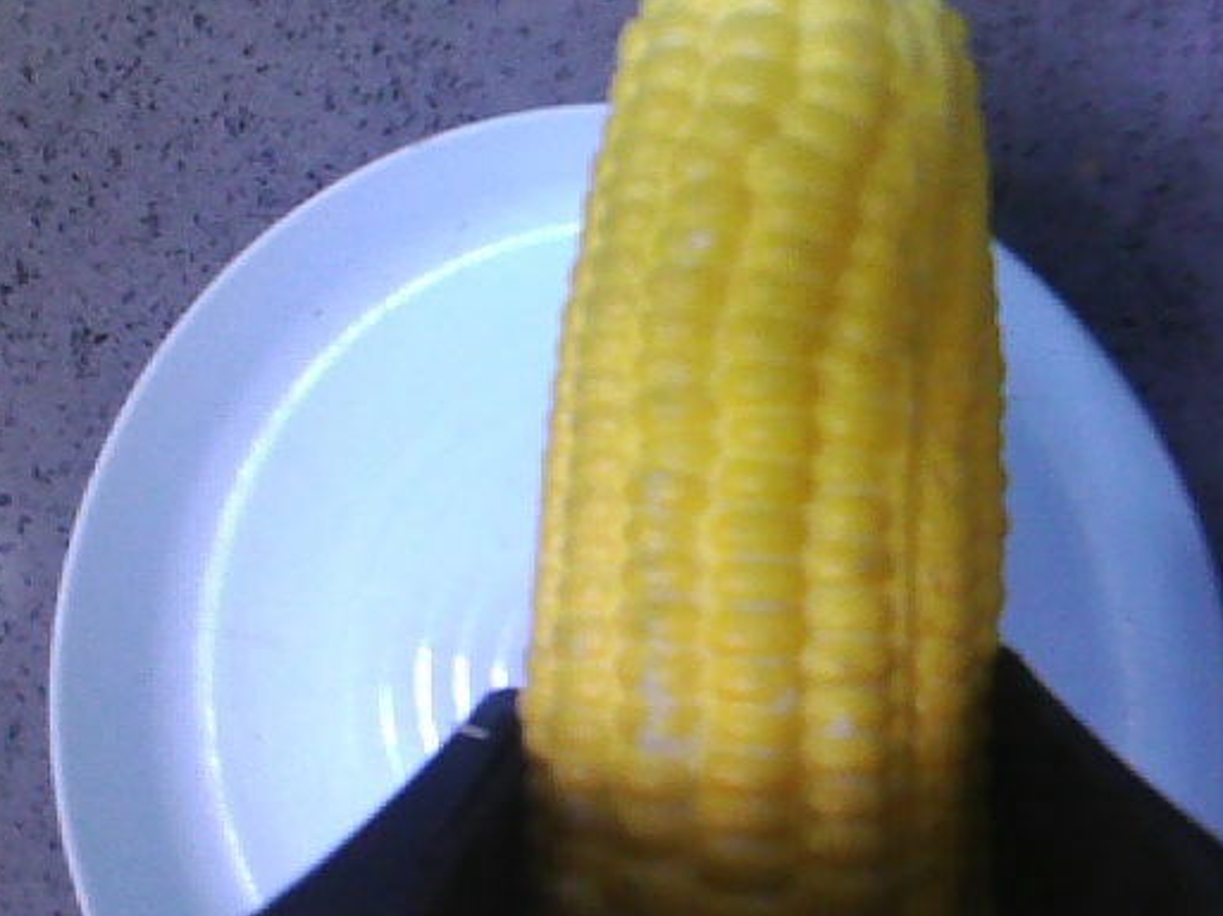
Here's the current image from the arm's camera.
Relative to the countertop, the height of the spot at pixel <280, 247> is 2 cm.
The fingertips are 8 cm off the countertop.
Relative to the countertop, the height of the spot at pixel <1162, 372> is 0 cm.
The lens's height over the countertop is 20 cm.
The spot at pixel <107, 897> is 2 cm above the countertop.
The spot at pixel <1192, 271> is 0 cm above the countertop.
